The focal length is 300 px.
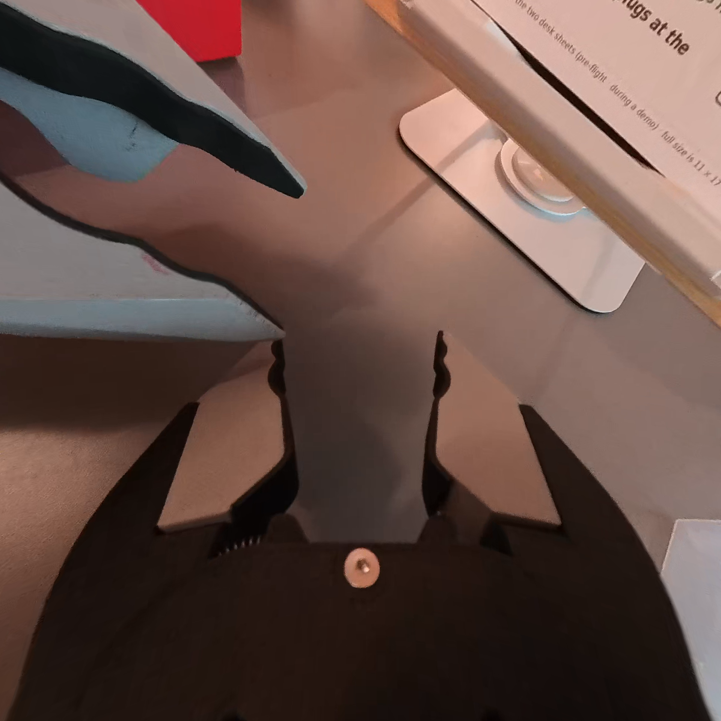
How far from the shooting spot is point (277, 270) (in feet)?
0.575

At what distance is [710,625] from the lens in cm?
13.8

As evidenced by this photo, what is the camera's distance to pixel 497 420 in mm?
85

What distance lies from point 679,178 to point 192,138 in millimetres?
190

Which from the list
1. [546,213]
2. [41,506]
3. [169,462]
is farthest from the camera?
[546,213]

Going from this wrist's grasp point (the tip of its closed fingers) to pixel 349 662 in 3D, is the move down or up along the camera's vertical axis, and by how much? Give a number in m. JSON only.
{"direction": "down", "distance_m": 0.054}

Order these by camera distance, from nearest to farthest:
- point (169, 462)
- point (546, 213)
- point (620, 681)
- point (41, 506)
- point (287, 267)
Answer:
point (620, 681)
point (169, 462)
point (41, 506)
point (287, 267)
point (546, 213)

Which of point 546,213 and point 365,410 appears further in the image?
point 546,213

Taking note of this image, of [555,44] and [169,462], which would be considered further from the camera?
[555,44]

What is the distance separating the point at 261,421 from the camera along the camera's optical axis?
8.3cm

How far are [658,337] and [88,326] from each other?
13.29 inches

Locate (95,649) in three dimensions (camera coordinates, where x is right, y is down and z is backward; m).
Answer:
(-0.039, 0.042, -0.044)

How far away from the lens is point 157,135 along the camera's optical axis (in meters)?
0.096

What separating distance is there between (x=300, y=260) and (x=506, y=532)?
167 millimetres

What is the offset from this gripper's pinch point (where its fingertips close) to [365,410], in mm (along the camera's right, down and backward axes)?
(3, 41, -8)

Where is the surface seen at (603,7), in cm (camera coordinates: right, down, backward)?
(9.8, -14.2, -12.2)

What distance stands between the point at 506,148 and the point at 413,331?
198 mm

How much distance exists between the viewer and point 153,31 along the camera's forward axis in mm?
76

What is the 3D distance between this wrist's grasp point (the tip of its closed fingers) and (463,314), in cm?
8.3

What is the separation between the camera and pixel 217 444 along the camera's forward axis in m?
0.076

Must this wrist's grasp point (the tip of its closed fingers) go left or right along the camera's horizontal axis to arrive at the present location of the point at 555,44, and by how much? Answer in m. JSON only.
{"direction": "right", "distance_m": 0.084}

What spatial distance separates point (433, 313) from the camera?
0.631 feet

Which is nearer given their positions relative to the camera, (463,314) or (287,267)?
(287,267)

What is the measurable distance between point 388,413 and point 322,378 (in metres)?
0.040

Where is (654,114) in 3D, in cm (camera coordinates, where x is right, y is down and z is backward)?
(12.2, -10.2, -12.6)

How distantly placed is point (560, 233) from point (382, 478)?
0.782 ft

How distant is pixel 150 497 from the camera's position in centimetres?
6.4
